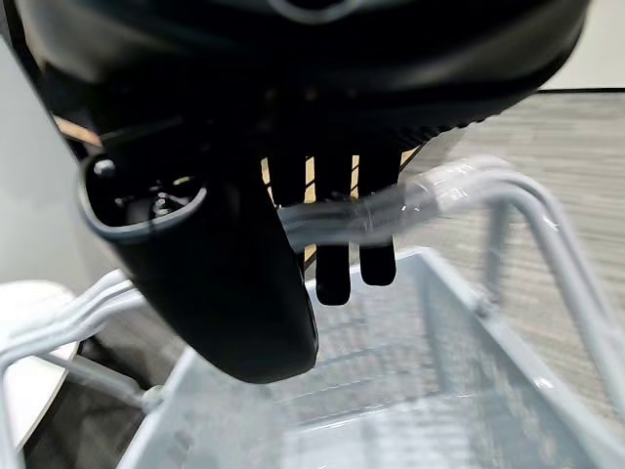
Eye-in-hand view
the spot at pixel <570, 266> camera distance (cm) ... 8.7
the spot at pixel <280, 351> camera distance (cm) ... 7.6
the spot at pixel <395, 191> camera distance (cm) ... 10.3
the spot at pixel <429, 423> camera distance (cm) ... 33.2
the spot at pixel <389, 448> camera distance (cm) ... 32.9
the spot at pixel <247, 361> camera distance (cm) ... 7.5
